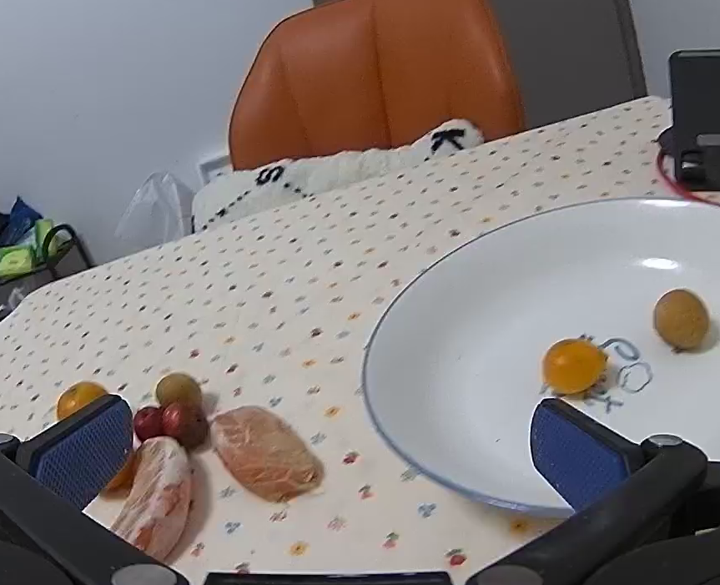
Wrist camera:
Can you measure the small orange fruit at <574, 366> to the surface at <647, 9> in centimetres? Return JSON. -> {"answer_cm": 159.6}
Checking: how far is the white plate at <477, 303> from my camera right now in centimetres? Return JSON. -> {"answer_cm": 31.9}
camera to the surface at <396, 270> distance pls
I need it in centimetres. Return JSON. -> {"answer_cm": 41.6}
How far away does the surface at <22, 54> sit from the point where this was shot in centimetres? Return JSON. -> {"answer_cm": 164.3}
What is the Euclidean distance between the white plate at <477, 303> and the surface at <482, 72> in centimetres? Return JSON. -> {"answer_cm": 49.4}
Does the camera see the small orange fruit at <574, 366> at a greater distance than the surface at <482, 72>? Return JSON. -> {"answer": false}
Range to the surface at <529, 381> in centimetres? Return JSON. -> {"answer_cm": 27.6}
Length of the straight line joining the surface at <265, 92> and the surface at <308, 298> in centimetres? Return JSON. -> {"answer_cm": 58.8}
